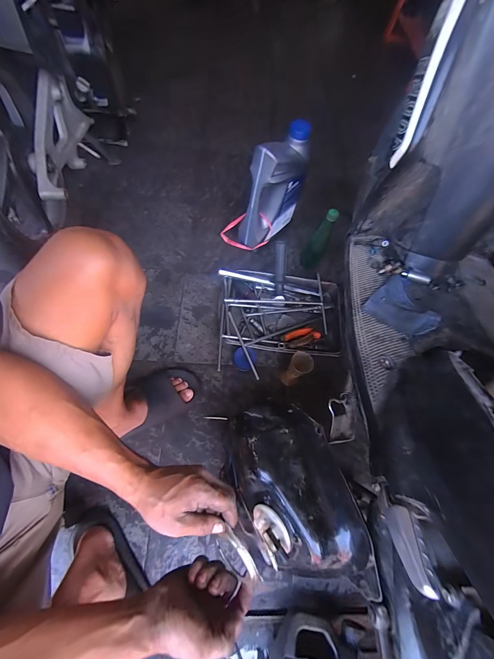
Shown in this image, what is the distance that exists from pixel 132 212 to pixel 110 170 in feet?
0.761

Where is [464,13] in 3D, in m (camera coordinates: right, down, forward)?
(0.287, -0.417, 0.367)

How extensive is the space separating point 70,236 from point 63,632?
0.440 metres

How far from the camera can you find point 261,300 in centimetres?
80.3

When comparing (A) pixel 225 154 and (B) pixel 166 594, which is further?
(A) pixel 225 154

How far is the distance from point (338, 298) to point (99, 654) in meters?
0.818

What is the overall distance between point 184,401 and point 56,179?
641mm

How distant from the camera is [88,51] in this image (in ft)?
2.279

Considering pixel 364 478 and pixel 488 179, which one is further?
pixel 364 478

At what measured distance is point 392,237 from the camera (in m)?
0.661

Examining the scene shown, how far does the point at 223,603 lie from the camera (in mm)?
363

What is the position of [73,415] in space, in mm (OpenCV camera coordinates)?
(-215, 107, 345)

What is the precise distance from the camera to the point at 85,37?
26.29 inches

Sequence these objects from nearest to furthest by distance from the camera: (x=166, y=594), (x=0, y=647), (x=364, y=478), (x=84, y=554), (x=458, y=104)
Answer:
(x=0, y=647)
(x=166, y=594)
(x=458, y=104)
(x=84, y=554)
(x=364, y=478)

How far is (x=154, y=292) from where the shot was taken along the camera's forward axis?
32.28 inches

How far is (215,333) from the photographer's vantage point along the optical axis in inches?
30.90

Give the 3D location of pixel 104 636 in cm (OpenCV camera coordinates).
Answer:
(-15.6, 33.5, 30.3)

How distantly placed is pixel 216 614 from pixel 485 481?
0.347 m

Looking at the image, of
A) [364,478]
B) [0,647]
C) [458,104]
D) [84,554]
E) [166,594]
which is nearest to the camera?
[0,647]

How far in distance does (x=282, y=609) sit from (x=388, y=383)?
1.708 ft

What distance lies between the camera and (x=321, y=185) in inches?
45.14

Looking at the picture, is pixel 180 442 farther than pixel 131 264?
Yes

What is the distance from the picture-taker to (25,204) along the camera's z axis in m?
0.670
